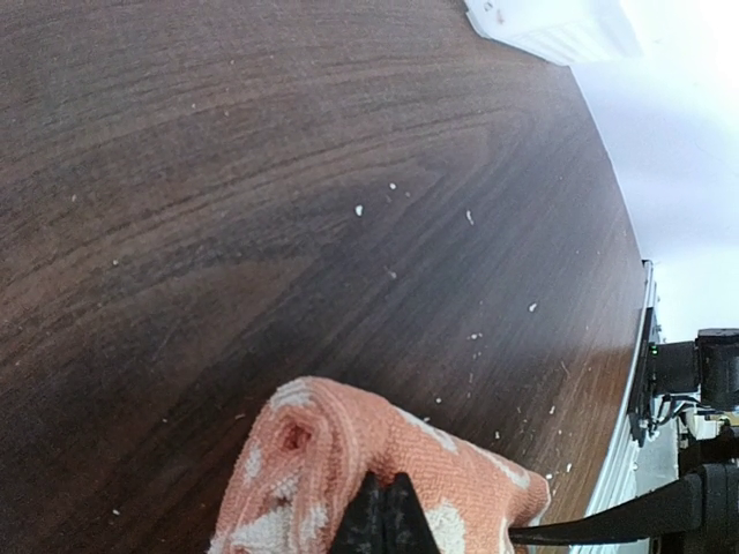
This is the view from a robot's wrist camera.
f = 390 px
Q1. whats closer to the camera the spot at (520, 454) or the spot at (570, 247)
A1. The spot at (520, 454).

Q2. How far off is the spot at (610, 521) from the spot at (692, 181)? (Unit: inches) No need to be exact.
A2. Approx. 21 in.

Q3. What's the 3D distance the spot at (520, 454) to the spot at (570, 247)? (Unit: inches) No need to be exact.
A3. Approx. 6 in.

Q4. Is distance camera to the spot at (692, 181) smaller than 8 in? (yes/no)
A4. No.

